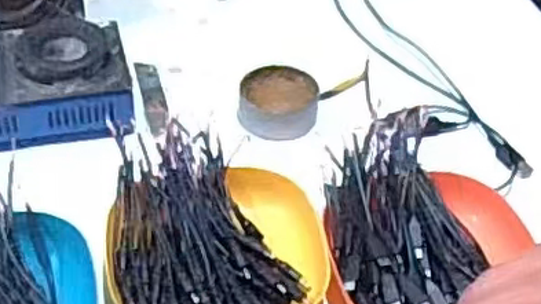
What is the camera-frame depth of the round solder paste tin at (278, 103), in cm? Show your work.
Edge pixels: (238, 101), (319, 101)
True size across the line of sight ~ 6.6 cm
Size in the image = 319 - 238 = 81 px
Focal length ~ 840 px
Depth = focal length * true size / size in the image = 840 * 6.6 / 81 = 68.4 cm
